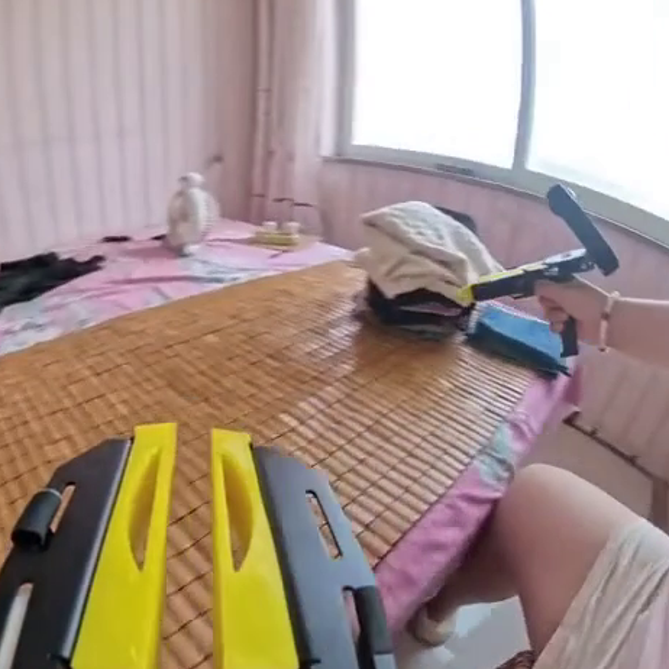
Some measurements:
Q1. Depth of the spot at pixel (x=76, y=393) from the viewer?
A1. 70.9 centimeters

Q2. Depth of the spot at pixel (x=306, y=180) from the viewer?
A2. 278.7 centimeters

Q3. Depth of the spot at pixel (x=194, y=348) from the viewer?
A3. 94.6 centimeters

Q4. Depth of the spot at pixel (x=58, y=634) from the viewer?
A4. 4.3 centimeters

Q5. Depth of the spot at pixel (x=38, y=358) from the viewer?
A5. 81.2 centimeters

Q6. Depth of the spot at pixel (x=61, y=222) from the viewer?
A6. 189.1 centimeters

